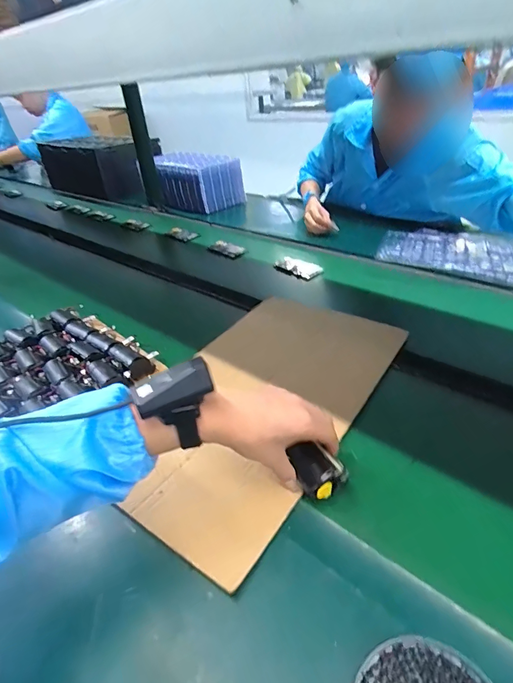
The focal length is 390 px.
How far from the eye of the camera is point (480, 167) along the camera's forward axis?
34.19 inches

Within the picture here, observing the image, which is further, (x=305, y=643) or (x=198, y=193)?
(x=198, y=193)

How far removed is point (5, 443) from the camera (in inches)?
12.51

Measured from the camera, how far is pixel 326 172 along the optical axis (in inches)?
48.13

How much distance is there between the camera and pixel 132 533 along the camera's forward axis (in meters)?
0.43

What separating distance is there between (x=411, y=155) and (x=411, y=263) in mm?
344

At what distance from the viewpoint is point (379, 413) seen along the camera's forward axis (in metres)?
0.59

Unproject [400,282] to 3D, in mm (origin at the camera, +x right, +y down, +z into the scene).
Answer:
(325, -133, 869)

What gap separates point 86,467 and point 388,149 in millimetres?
1031

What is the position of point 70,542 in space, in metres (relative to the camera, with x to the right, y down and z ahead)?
(-0.207, 0.224, 0.431)

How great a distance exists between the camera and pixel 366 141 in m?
1.05

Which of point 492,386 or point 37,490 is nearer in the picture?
point 37,490

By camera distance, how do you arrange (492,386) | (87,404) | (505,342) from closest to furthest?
(87,404), (492,386), (505,342)

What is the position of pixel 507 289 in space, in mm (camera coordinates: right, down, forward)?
(519, -107, 796)

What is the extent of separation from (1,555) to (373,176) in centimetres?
114.6

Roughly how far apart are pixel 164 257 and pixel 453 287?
0.88 meters

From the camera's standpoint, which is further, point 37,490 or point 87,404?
point 87,404

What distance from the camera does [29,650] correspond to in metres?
0.36

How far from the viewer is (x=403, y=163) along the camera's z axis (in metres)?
1.01

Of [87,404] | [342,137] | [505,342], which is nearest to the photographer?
[87,404]

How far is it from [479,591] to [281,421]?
0.816 feet

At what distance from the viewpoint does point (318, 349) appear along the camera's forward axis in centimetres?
64.9

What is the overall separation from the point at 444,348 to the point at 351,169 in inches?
24.12
